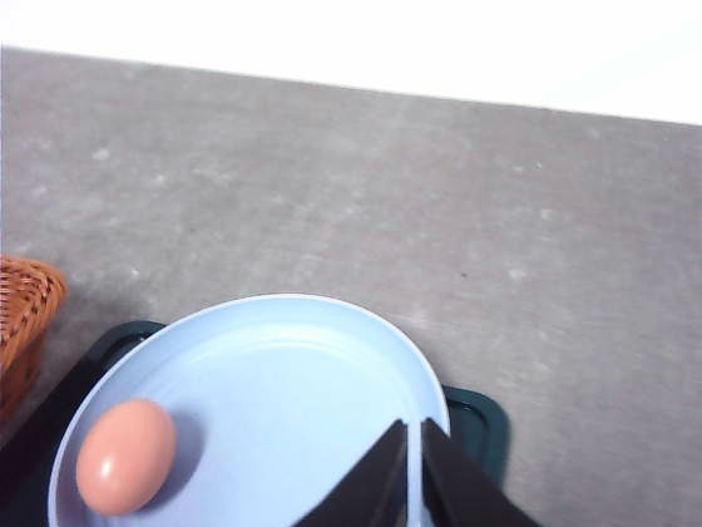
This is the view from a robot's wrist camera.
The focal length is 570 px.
the brownish-pink egg how wide
Roughly is fine. Write numbers in words. forty-three millimetres
